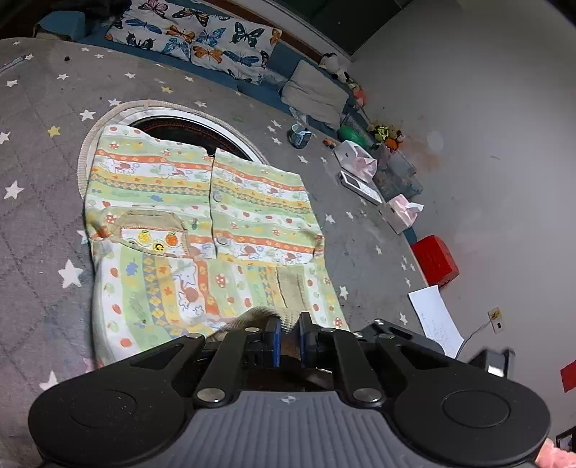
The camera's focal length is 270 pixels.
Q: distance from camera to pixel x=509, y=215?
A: Approx. 53.9 inches
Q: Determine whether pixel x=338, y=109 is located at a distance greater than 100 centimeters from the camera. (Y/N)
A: Y
